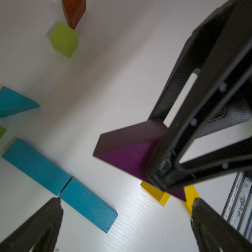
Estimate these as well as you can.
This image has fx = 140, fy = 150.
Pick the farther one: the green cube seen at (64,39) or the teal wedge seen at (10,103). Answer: The green cube
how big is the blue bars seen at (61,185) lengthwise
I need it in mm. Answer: Approximately 90 mm
